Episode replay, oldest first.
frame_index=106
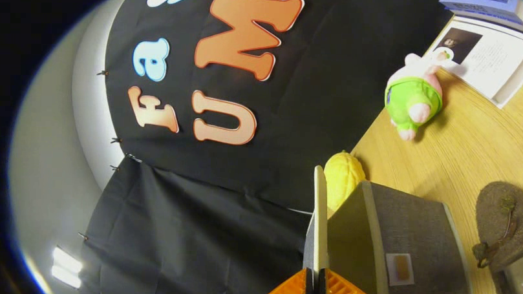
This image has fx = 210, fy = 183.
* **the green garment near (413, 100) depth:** 28.4 cm
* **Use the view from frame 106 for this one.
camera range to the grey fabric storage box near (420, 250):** 15.4 cm
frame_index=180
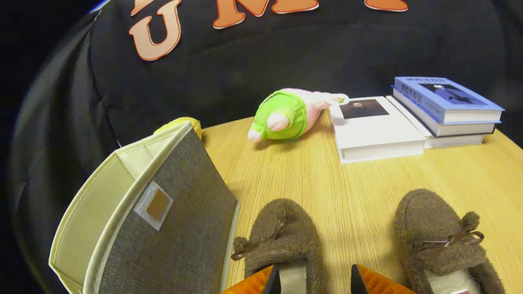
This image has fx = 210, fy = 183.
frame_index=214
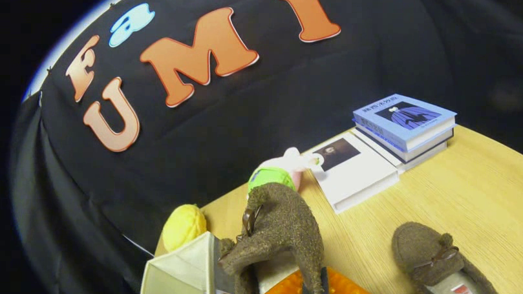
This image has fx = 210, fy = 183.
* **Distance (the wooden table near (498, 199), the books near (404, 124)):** 26.6 cm
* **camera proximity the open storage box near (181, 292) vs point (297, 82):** The open storage box near (181, 292)
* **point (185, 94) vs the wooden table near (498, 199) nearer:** The wooden table near (498, 199)
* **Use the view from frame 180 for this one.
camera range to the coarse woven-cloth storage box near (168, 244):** 15.8 cm
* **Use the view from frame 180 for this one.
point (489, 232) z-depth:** 12.0 cm
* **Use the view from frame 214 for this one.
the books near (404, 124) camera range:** 37.5 cm
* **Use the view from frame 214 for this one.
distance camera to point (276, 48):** 65.0 cm
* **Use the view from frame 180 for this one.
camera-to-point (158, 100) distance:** 84.8 cm
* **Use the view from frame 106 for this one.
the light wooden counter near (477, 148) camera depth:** 19.8 cm
